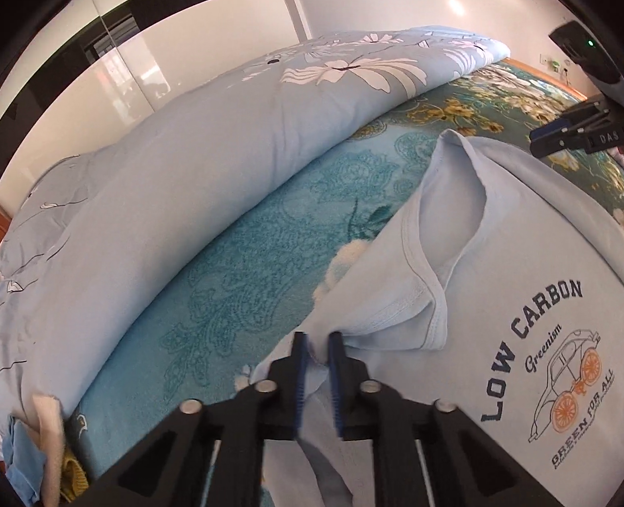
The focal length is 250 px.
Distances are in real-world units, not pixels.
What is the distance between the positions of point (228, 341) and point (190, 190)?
0.14 metres

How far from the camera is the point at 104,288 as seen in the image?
17.4cm

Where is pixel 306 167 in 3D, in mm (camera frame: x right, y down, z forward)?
(-6, -88, 237)

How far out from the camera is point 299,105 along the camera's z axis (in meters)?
0.23

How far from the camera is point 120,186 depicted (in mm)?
243

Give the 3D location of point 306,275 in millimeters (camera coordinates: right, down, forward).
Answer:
(-4, 15, 168)

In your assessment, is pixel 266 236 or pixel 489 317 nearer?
pixel 489 317

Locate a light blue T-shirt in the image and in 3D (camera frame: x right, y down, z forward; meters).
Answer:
[521,241], at (0.153, -0.013, 0.131)

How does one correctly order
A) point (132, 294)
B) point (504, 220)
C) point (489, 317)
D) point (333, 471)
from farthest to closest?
point (132, 294) → point (504, 220) → point (489, 317) → point (333, 471)

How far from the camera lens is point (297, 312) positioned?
155 millimetres

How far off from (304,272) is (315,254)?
0.02 metres

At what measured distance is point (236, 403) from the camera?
0.07 metres

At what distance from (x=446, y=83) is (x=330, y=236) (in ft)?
1.34

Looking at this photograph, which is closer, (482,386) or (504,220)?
(482,386)

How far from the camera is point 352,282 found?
0.426 ft

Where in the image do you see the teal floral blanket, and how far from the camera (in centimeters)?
[246, 273], 18.3 centimeters

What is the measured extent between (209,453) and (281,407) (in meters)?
0.03

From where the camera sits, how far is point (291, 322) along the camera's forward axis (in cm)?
15.2

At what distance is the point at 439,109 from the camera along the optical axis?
0.26 m
